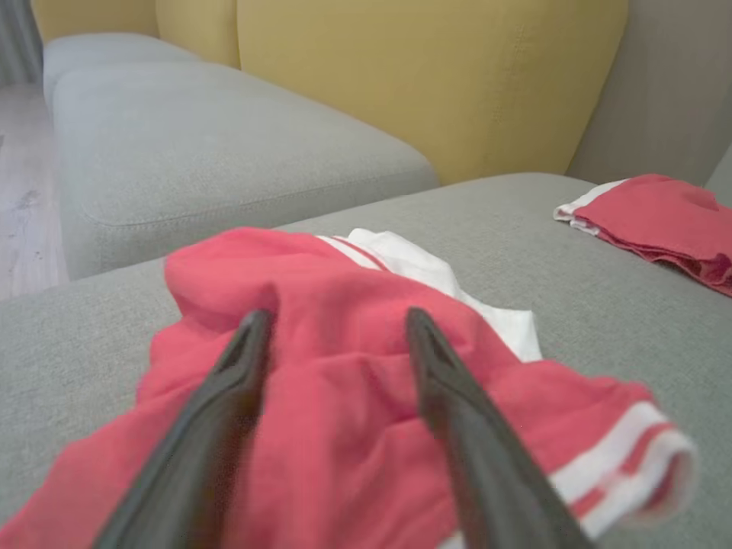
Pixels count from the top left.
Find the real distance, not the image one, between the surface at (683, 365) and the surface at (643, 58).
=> 69.0 centimeters
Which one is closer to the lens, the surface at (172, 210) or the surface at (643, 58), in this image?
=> the surface at (172, 210)
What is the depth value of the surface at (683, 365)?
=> 22.8 centimeters
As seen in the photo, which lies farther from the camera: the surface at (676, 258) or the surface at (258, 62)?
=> the surface at (258, 62)
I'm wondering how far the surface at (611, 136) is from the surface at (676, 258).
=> 54.2 centimeters
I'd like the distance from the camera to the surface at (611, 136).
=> 75.0 centimeters
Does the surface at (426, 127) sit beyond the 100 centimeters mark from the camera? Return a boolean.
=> false
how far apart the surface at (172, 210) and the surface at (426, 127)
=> 48.4 centimeters
